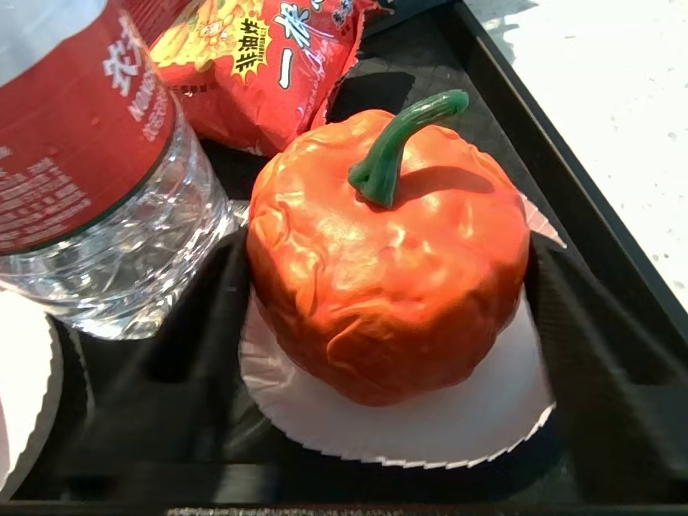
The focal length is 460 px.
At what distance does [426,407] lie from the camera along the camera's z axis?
0.417 ft

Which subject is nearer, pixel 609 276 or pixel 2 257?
pixel 2 257

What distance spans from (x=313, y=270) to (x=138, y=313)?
6.8 centimetres

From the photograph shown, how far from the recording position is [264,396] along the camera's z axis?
0.425ft

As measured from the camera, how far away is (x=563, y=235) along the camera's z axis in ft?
0.533

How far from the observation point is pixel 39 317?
0.159m

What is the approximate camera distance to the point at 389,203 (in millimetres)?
102

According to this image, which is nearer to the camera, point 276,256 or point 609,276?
point 276,256

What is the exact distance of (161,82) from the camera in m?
0.115

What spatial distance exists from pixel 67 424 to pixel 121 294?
0.052 meters

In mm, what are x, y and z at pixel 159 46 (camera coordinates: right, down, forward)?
(-72, -82, 180)

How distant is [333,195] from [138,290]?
0.213ft

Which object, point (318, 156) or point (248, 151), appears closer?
point (318, 156)

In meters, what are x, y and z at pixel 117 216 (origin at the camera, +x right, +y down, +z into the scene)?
(-0.054, -0.010, 0.110)

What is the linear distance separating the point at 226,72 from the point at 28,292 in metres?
0.090

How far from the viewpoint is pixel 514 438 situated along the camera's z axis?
118 mm

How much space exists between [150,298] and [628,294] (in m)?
0.146

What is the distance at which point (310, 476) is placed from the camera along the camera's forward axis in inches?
4.99

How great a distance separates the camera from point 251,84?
0.155 m

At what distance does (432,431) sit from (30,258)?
0.108m

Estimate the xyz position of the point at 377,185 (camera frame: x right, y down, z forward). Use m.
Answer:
(0.007, -0.016, 0.100)
